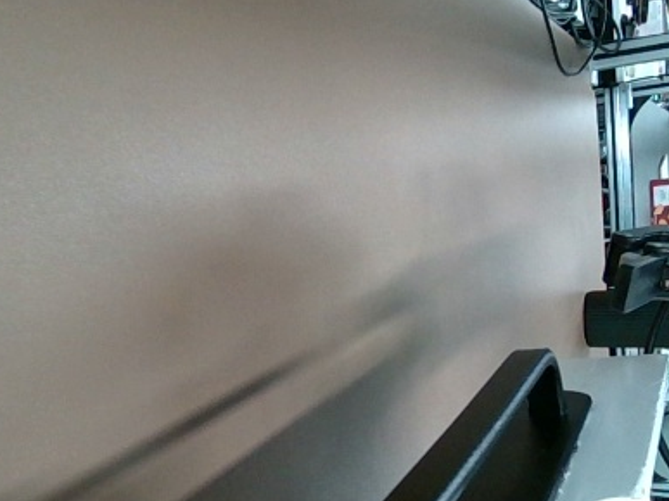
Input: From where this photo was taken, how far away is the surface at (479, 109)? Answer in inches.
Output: About 25.9in.
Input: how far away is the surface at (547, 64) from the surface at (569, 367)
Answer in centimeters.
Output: approx 69.9cm
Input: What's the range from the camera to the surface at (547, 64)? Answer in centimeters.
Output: Maybe 94.1cm.
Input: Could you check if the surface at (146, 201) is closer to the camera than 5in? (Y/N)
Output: N
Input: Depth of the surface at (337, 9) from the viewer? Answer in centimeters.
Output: About 41.8cm from the camera.
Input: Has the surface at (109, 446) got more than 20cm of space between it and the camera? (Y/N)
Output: Y
